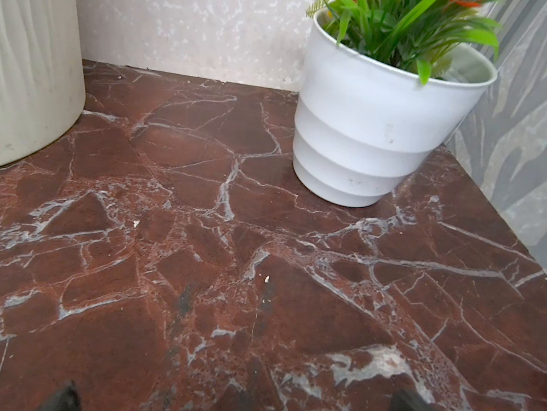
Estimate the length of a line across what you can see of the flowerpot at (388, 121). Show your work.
True size ≈ 10.9 cm
Endpoints: (298, 100), (448, 135)
Apparent size = √((448 − 298)² + (135 − 100)²) = 154 px
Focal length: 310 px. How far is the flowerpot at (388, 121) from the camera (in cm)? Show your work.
Depth = focal length × true size / apparent size = 310 × 10.9 / 154 = 21.9 cm
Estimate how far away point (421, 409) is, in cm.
8.0
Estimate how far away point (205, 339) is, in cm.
18.4
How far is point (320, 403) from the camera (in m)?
0.171
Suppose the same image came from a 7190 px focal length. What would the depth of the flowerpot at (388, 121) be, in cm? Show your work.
Depth = focal length × true size / apparent size = 7190 × 10.9 / 154 = 508.9 cm
